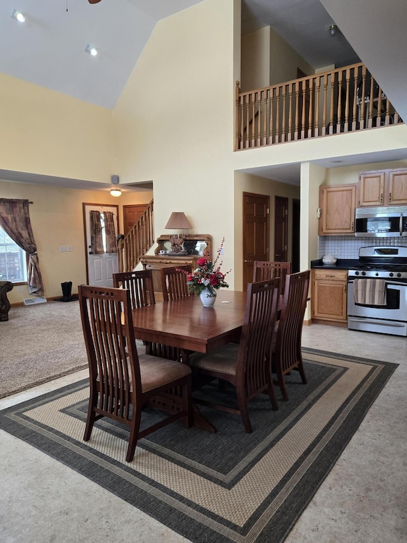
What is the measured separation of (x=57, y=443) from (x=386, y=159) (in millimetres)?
5106

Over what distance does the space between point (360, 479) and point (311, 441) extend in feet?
1.36

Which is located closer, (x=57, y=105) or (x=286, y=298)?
(x=286, y=298)

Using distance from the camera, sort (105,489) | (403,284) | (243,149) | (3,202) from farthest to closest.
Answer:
(3,202), (243,149), (403,284), (105,489)

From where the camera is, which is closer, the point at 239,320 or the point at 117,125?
the point at 239,320

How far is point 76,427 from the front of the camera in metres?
2.73

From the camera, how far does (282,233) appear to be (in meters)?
7.48

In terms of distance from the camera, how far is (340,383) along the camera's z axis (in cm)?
340

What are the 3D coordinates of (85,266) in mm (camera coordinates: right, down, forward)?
(-2757, -110, 8661)

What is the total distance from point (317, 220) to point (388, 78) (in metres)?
3.77

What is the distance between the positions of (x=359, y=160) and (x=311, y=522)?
15.3ft

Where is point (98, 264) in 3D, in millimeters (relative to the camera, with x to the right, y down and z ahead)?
(-2526, -161, 8942)

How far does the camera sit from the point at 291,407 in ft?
9.76

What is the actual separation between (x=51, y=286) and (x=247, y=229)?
14.8 feet

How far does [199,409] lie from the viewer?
9.82 ft

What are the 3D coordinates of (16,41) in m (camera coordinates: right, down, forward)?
(-2.67, -3.29, 5.31)

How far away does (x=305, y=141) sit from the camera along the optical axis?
16.9 feet

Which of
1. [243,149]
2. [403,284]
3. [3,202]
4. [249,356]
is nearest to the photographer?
[249,356]

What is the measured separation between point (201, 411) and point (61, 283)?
20.0ft

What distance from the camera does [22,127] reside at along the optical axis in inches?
233

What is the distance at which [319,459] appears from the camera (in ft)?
7.53

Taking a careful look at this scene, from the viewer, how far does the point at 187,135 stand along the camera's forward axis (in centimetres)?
641
